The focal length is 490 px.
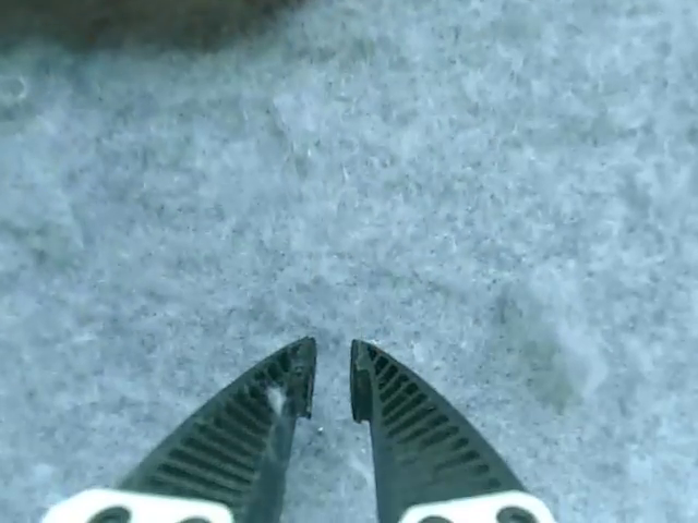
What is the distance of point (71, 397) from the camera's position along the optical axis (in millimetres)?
134

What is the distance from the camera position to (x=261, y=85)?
146 mm

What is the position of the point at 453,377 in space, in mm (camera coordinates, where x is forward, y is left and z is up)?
(135, -25, -32)

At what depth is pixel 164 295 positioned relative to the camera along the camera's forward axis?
0.138 metres

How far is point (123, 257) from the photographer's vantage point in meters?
0.139

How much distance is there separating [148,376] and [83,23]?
0.356 feet

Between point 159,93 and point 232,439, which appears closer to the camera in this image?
point 232,439

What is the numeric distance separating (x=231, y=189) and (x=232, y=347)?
4.5 centimetres

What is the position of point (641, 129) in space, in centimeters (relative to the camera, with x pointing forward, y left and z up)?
(14.4, -8.2, 3.9)

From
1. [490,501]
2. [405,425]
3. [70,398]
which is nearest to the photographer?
[490,501]

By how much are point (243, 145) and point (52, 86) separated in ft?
0.199

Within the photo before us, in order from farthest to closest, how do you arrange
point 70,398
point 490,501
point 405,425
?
point 70,398 > point 405,425 > point 490,501

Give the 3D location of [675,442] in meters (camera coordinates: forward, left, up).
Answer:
(0.132, -0.084, -0.049)

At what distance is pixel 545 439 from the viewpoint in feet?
0.434

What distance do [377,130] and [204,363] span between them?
3.25 inches

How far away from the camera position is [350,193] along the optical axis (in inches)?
5.57

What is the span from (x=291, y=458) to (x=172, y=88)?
11.1cm

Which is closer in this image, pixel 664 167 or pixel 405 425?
pixel 405 425

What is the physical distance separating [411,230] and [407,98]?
40mm

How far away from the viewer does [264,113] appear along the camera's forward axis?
0.476ft

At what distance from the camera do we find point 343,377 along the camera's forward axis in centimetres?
13.5

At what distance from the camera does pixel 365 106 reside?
145 millimetres

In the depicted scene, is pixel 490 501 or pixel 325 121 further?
pixel 325 121
